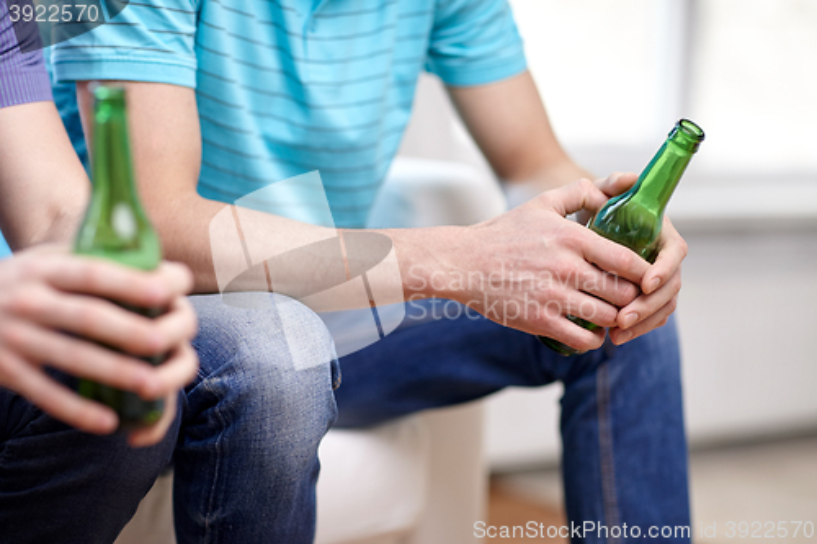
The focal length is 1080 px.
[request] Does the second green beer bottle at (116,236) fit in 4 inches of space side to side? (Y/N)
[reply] Y.
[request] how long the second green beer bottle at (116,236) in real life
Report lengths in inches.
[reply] 8.9 inches or so.
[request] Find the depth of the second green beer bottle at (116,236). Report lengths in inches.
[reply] 28.0 inches, roughly.
